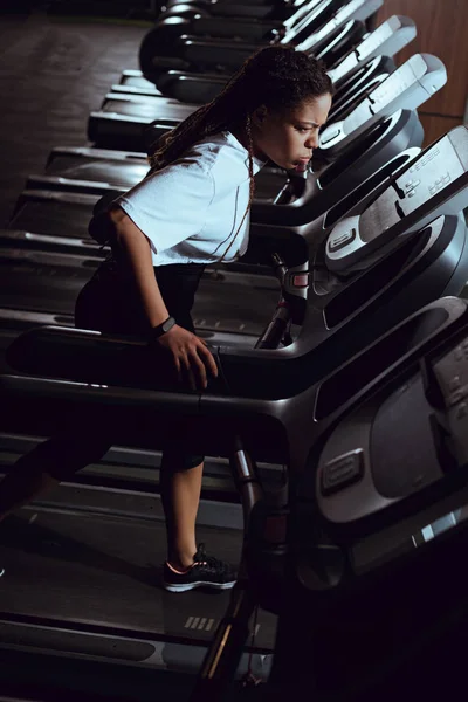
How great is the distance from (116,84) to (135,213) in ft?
15.9

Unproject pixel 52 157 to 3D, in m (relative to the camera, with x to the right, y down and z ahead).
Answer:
(-0.90, -0.95, 4.75)

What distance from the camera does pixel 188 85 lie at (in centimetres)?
558

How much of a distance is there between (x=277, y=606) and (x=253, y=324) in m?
1.77

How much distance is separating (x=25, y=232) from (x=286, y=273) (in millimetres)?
1507

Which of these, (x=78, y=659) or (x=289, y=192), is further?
(x=289, y=192)

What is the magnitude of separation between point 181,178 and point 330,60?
10.8ft

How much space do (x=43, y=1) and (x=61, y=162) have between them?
540 centimetres

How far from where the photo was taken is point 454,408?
4.24 ft

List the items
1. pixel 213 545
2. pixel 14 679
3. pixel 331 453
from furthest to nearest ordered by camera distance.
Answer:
pixel 213 545 > pixel 14 679 > pixel 331 453

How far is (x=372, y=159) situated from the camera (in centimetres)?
309

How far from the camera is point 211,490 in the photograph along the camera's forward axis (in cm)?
241

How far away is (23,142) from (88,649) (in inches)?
165

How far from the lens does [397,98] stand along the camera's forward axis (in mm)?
3254

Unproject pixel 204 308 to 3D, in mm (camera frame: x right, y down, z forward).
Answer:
(-99, -142, 3203)

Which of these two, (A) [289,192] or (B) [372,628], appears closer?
(B) [372,628]

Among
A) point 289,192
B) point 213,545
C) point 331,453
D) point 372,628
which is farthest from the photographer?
point 289,192

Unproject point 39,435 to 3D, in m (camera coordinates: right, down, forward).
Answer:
(-0.51, 0.22, 2.53)

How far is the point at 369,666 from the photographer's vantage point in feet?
3.67

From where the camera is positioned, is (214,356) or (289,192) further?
(289,192)

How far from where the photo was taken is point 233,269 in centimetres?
354

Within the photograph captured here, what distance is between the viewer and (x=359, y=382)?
6.18 ft

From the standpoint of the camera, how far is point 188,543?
6.79ft
